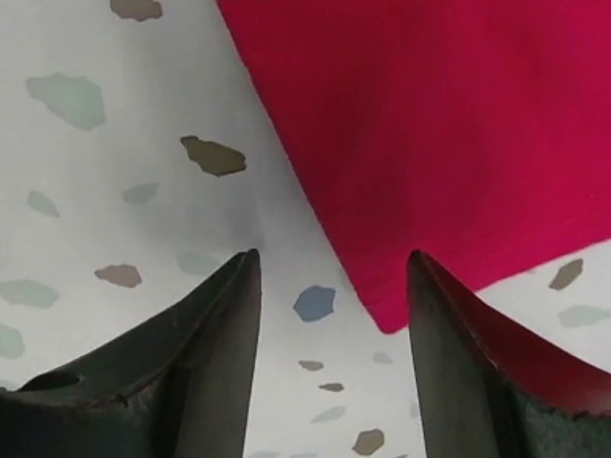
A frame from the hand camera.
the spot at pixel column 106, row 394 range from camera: 66 mm.
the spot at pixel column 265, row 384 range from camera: 203 mm.
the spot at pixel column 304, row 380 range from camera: 204 mm.
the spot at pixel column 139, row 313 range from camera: 170 mm.
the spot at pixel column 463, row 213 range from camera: 155 mm.
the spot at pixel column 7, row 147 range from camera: 127 mm.
